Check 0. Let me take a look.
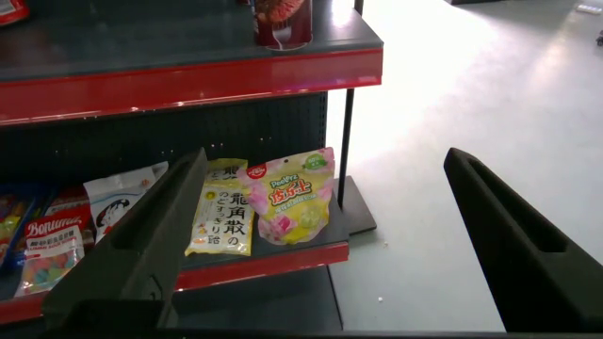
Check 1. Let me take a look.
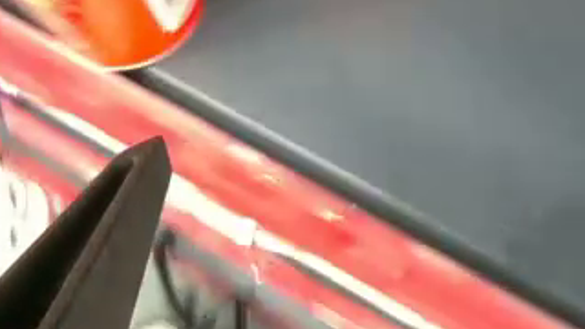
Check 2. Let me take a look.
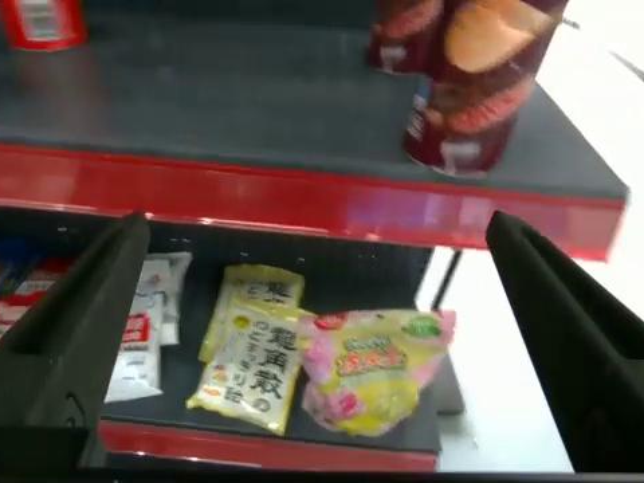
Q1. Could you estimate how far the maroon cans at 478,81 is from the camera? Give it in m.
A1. 0.244

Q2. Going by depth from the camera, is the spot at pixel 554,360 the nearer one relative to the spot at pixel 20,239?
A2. yes

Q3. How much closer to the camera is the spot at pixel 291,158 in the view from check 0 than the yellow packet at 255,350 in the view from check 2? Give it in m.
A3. 0.097

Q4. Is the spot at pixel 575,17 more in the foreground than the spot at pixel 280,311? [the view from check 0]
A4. no

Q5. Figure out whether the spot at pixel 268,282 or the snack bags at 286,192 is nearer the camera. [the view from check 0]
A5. snack bags at 286,192

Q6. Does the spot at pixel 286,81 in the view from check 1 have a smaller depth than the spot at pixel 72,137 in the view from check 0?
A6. yes

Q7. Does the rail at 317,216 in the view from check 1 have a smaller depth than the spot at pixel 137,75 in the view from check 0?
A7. yes

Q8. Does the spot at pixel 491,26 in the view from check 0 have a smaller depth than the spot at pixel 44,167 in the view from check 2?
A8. no

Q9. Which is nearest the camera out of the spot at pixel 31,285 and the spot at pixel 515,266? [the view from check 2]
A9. spot at pixel 515,266

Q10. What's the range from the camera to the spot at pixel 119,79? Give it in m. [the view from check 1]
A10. 0.272

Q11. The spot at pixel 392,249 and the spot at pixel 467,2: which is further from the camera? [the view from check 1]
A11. spot at pixel 467,2

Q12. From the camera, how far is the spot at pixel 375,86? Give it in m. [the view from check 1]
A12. 0.253

